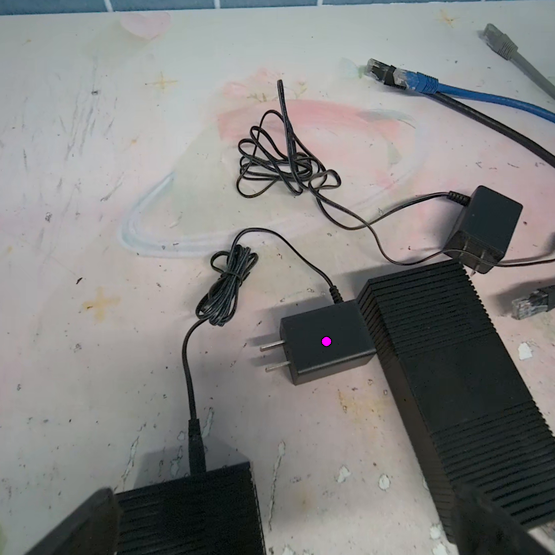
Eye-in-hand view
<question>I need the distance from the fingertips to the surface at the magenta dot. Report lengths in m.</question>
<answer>approximately 0.111 metres</answer>
